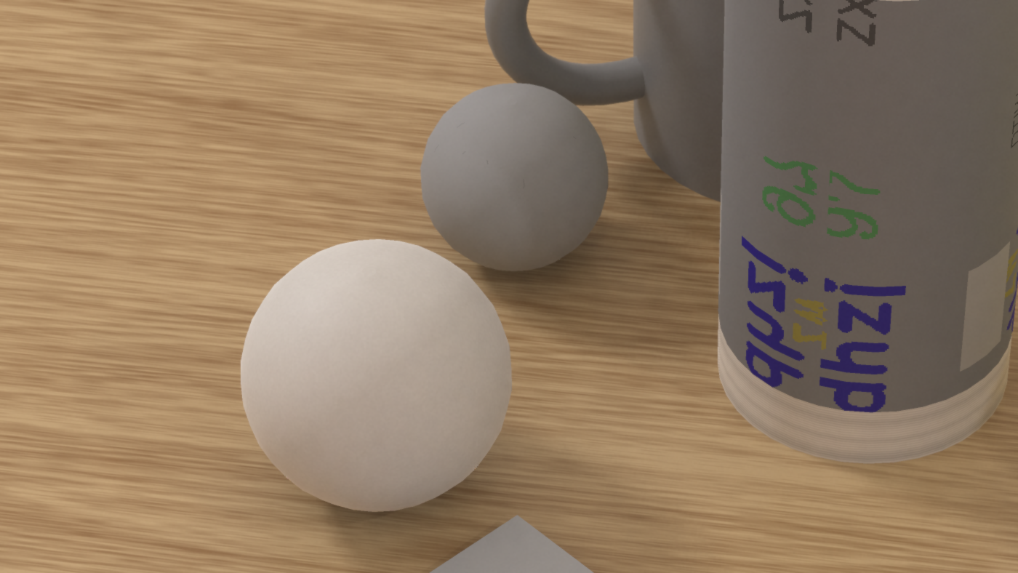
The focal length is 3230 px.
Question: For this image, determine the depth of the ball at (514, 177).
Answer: 0.714 metres

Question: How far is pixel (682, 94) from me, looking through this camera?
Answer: 0.748 metres

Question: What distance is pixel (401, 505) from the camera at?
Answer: 0.666 metres

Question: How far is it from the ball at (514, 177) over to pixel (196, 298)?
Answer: 0.081 metres

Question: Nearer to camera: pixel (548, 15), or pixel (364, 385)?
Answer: Pixel (364, 385)

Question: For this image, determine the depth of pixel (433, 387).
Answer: 0.649 metres

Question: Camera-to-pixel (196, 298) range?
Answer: 0.739 metres

